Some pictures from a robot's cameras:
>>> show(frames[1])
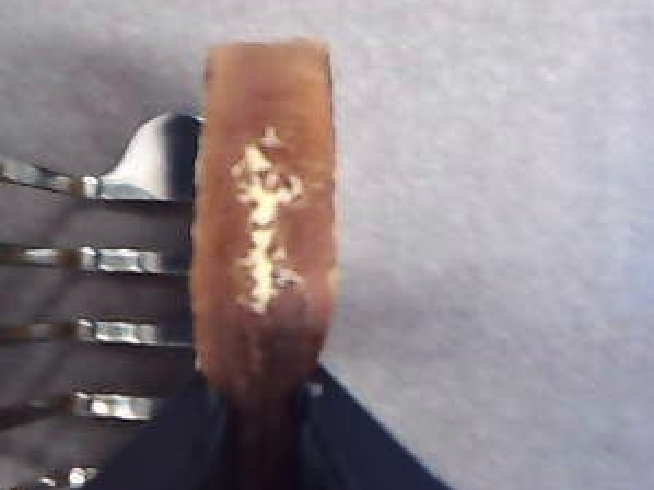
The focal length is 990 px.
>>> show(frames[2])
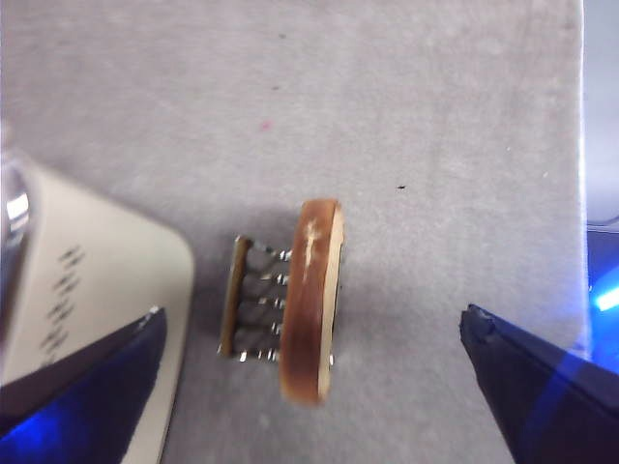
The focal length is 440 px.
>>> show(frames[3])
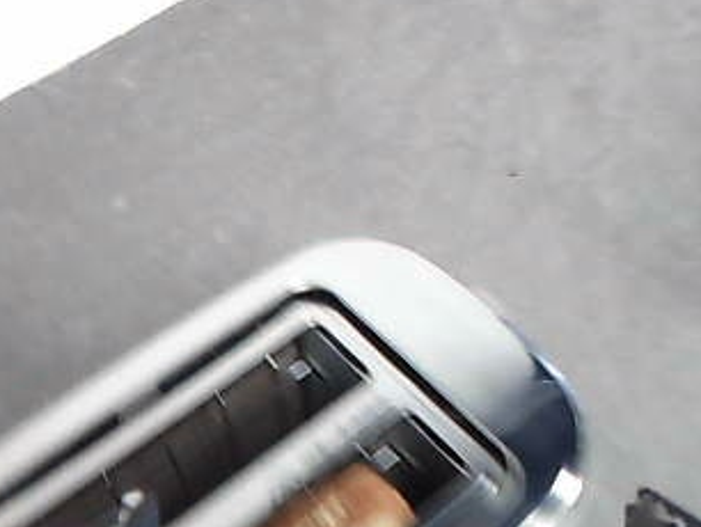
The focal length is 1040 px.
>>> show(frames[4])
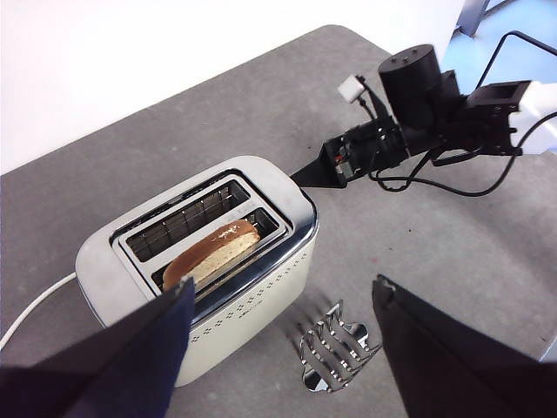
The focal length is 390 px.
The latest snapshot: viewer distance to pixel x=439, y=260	63 cm
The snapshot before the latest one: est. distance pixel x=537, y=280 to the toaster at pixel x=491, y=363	25 cm
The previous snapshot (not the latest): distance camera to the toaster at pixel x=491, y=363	39 cm
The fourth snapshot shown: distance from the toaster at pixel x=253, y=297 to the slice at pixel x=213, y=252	8 cm
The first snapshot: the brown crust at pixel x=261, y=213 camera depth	11 cm
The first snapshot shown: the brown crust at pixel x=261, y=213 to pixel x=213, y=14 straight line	17 cm
